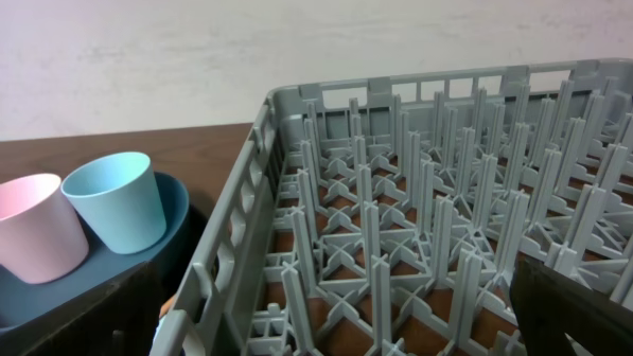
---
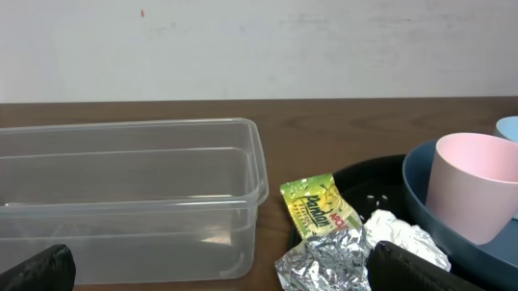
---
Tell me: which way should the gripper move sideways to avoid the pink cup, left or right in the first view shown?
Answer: right
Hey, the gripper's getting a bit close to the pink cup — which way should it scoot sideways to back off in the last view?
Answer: left
